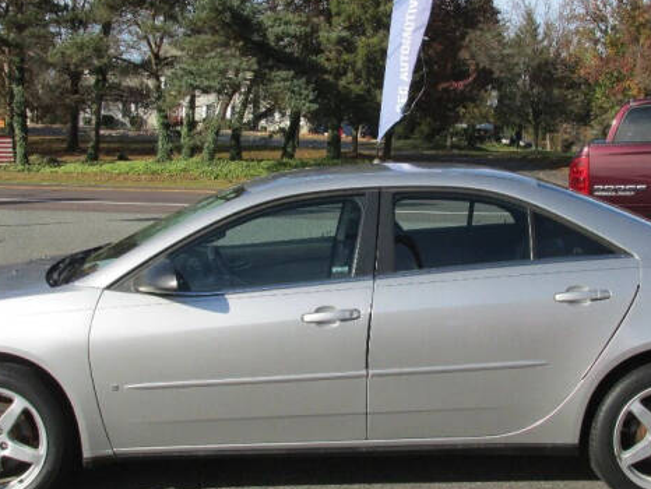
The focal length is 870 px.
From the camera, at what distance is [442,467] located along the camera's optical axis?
436 centimetres

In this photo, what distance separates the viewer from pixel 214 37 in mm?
28038

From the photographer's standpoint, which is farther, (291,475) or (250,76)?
(250,76)

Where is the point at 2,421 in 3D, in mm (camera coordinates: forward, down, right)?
(3814, 765, -1401)

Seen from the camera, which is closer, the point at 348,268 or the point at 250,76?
the point at 348,268

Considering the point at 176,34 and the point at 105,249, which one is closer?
the point at 105,249

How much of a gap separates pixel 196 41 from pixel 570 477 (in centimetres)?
2564

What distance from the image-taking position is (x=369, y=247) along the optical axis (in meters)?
3.92

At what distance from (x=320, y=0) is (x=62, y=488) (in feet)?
100

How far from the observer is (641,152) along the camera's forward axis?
7.63 metres

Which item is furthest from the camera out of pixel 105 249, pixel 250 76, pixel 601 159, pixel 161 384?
pixel 250 76

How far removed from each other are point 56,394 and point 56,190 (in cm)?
2029

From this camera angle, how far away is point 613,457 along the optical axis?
385 cm

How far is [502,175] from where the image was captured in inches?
167

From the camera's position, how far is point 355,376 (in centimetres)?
376

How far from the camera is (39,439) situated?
3.85 m

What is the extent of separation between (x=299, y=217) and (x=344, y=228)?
24 cm

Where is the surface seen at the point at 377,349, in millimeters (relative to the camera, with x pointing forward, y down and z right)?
(3748, 450, 224)

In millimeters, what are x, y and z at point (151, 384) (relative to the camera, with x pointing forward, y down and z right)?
(3749, 598, -742)

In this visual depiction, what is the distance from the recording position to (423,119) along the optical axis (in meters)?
40.7

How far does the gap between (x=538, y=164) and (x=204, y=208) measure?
103ft

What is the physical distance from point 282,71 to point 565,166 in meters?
11.5

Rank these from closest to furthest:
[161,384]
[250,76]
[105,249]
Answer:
[161,384] < [105,249] < [250,76]
